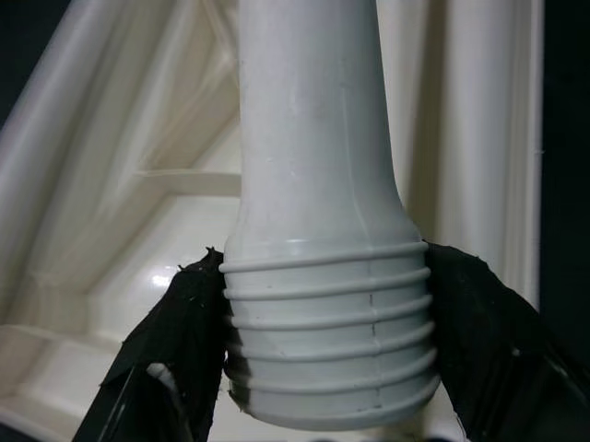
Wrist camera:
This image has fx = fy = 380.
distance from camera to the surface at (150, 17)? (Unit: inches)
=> About 10.5 in.
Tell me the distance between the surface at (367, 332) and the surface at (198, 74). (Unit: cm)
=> About 21.8 cm.
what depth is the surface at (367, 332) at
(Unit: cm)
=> About 7.1 cm.
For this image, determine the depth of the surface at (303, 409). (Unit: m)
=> About 0.071 m.
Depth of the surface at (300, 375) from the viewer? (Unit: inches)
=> About 2.8 in.
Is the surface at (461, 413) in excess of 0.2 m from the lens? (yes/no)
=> No.
